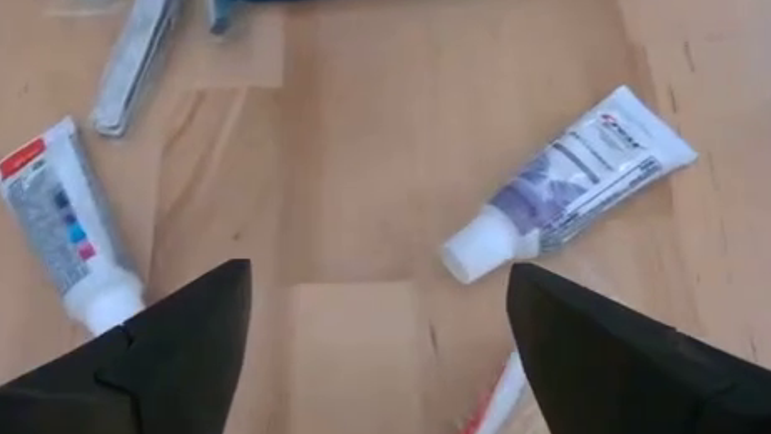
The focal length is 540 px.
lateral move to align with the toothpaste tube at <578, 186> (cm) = right by 6.7
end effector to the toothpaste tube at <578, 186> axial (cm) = 6.9
